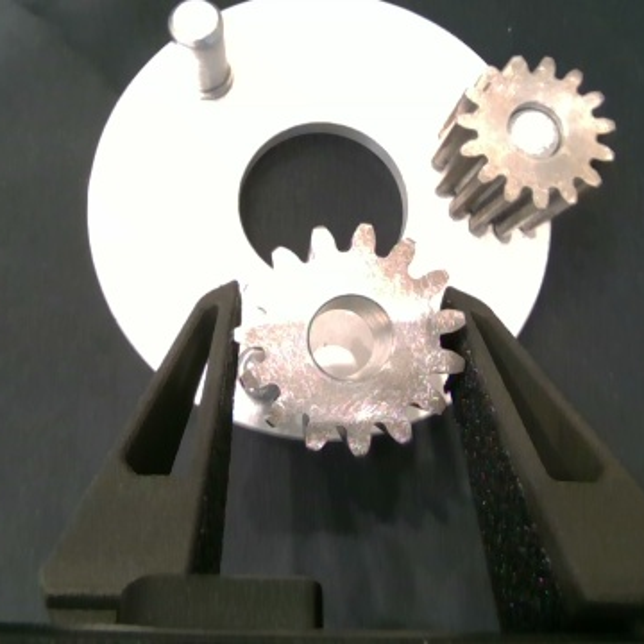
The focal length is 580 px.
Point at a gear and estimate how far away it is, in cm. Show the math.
Position in the image: (340, 351)
Edges: (346, 440), (354, 233)
Apparent size = sqrt((354 - 346)**2 + (440 - 233)**2) = 207 px
True size ~ 3.8 cm
Distance from the camera = focal length * true size / apparent size = 580 * 3.8 / 207 = 10.6 cm
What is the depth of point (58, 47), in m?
0.181
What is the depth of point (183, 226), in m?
0.168
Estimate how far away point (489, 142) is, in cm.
14.6
